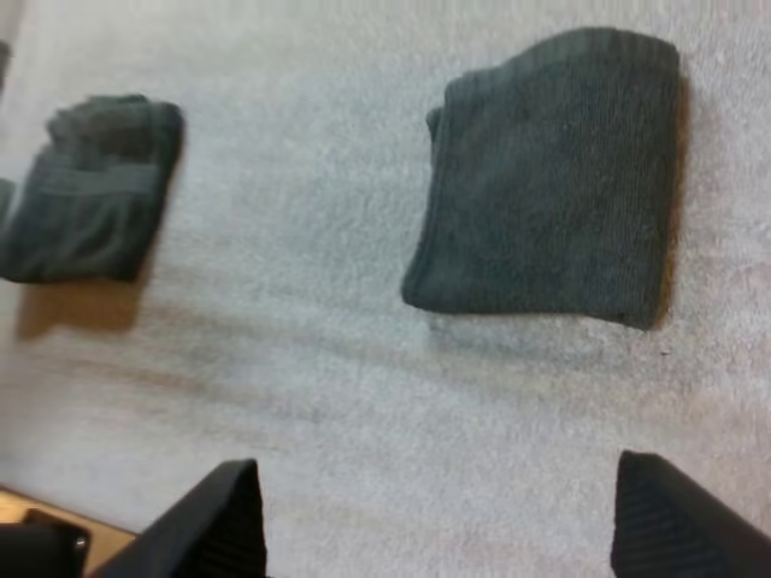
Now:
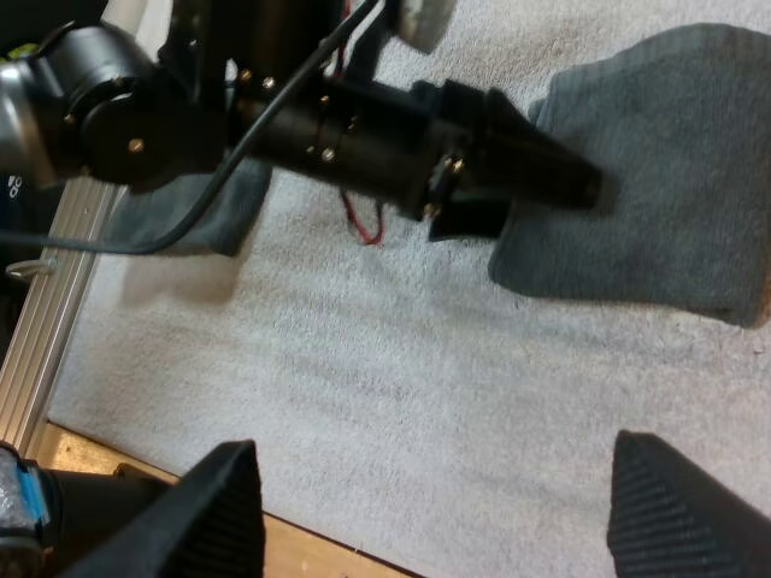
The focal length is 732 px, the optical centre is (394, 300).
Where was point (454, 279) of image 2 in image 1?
[366, 296]
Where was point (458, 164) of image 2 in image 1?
moved
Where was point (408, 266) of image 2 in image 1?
[318, 284]
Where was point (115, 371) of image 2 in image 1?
[13, 411]
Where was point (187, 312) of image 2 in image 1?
[87, 344]
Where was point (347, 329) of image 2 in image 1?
[259, 352]
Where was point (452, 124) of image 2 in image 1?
moved
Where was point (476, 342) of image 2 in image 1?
[391, 359]
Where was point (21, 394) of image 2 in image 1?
out of view
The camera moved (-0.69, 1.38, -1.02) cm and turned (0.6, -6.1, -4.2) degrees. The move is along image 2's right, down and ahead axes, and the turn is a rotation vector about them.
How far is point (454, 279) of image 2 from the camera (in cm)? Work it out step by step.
Match in image 1: (366, 296)
Lens distortion: small
Without the rotation = (366, 296) rotated by (-0.6, 6.1, 4.2) degrees = (444, 304)
Disparity in y = 304 - 279 = 25 px
Pixels from centre = 304 - 300 = 4 px
Depth = (focal length · move down - pixels from centre · move ahead) / disparity = (732 · 1.38 - 4 · (-1.02)) / 25 = (1010.16 - (-4.08)) / 25 = 1014.24 / 25 = 40.6 cm
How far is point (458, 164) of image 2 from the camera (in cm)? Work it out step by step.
Match in image 1: it moved, so can't triangulate
Depth ≈ 31.8 cm
